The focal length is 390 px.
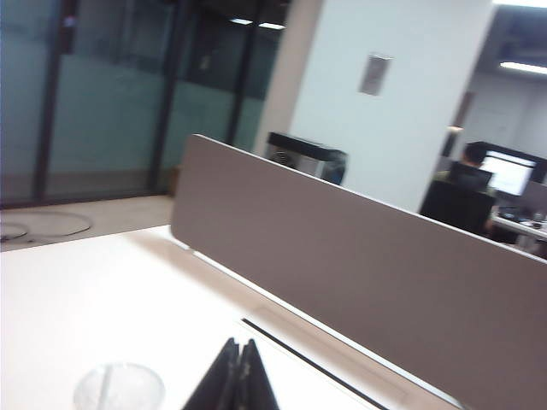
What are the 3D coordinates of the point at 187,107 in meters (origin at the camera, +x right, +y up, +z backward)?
(-0.868, 0.924, -3.724)

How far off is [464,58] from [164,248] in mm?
1694

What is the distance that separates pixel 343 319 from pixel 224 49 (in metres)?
3.49

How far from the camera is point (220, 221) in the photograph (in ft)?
3.53

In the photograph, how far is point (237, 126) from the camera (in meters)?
4.24

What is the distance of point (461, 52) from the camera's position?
191.9 centimetres

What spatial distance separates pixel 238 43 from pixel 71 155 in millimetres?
1958

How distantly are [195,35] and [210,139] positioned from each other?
2.88 m

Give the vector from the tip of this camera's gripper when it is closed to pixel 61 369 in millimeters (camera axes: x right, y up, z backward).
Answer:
(-341, -231, -535)

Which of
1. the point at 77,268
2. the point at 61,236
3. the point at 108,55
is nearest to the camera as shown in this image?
the point at 77,268

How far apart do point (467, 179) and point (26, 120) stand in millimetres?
3078

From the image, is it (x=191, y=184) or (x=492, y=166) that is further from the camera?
(x=492, y=166)

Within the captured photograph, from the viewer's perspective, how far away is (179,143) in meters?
3.79

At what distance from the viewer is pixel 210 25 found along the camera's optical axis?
3619 millimetres

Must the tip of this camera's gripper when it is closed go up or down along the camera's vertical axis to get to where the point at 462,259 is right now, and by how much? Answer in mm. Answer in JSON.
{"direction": "down", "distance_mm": 67}

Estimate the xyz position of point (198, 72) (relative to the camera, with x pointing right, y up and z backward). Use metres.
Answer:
(-0.753, 1.245, -3.685)

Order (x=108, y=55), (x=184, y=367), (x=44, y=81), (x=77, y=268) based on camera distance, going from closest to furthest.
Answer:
(x=184, y=367), (x=77, y=268), (x=44, y=81), (x=108, y=55)

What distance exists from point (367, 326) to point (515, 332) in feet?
0.93

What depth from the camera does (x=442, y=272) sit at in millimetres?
759

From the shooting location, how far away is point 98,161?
3.21m

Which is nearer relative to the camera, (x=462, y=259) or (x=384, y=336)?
(x=462, y=259)

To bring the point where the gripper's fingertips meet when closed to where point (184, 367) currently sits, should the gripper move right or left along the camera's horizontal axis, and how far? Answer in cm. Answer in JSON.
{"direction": "left", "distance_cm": 16.1}

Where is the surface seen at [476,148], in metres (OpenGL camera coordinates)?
(1.441, 0.405, -2.843)

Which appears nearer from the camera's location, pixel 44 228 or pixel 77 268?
pixel 77 268

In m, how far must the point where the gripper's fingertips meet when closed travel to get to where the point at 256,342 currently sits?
0.78

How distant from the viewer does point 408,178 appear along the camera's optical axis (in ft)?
6.88

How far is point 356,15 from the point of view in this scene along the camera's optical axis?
2.01m
